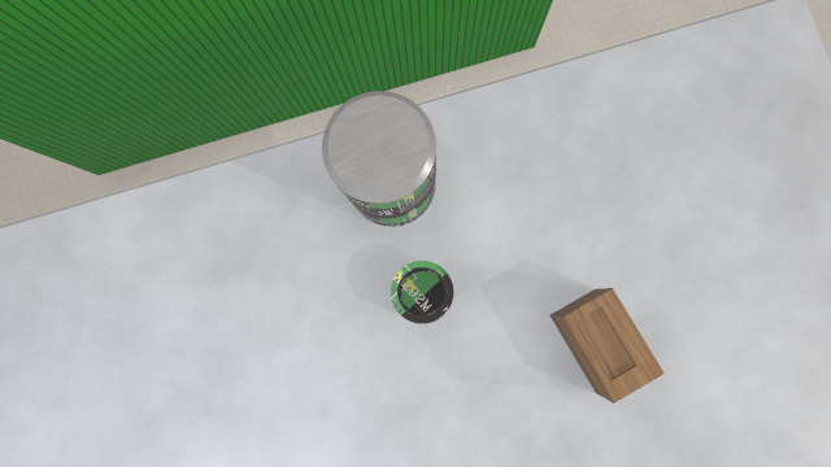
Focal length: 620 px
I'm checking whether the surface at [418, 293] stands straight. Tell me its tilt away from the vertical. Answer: 90°
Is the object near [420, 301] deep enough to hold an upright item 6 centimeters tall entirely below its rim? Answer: nope
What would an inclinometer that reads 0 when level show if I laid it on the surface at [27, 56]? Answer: 90°
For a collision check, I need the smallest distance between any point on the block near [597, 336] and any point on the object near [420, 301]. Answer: 7 centimeters
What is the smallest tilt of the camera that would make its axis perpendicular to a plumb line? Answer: 84°
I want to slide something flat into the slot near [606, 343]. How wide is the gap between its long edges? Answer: 2 centimeters
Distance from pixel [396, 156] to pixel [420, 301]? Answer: 15 centimeters
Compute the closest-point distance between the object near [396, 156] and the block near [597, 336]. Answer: 12 centimeters
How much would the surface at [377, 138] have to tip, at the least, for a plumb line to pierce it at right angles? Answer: 0°
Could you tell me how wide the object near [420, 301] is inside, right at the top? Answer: 4 centimeters
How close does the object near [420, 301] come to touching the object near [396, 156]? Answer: 3 centimeters
